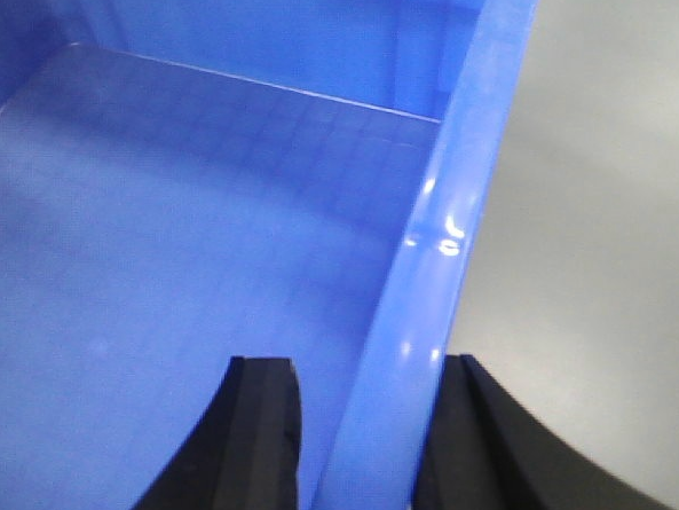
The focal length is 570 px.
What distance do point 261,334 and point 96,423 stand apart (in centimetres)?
8.2

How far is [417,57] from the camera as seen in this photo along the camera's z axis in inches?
12.18

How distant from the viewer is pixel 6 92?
0.359 m

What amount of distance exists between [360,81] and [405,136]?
0.042m

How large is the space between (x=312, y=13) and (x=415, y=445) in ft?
0.900

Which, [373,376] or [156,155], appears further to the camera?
[156,155]

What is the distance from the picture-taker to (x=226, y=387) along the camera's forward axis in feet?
0.332

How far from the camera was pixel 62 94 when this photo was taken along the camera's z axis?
348 mm

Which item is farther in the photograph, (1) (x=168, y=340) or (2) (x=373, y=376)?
(1) (x=168, y=340)

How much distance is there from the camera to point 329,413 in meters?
0.289

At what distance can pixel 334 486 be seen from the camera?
110 mm

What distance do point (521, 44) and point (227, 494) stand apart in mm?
137

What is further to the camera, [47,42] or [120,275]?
[47,42]

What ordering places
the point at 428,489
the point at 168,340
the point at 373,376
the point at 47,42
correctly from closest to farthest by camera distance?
1. the point at 428,489
2. the point at 373,376
3. the point at 168,340
4. the point at 47,42

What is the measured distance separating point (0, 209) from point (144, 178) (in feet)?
0.270

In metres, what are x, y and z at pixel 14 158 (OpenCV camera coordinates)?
(-0.196, -0.058, 0.344)

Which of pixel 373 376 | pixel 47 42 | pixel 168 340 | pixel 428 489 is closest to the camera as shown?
pixel 428 489

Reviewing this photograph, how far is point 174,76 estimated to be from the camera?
0.367 meters

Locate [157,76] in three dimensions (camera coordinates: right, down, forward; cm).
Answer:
(-10.4, -10.2, 32.3)

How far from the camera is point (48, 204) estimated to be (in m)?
0.324

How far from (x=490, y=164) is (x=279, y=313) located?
0.539ft

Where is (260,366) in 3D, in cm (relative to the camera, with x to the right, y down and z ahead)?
(-1.5, 2.1, 10.7)

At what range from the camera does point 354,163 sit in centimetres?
32.5
